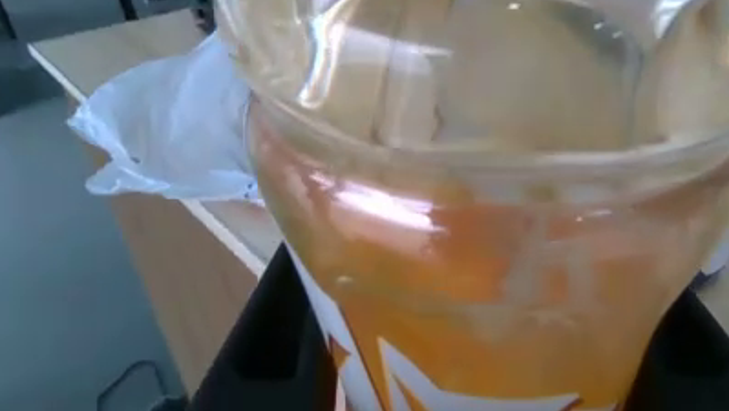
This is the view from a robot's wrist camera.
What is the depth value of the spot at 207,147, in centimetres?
Close to 53.0 centimetres.

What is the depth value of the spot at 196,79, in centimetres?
Close to 56.4 centimetres.

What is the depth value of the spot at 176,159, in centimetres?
Close to 49.5 centimetres.

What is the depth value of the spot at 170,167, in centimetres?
Close to 47.8 centimetres.

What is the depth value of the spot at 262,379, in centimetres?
Close to 8.5 centimetres.

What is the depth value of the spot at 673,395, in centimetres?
Close to 7.5 centimetres.

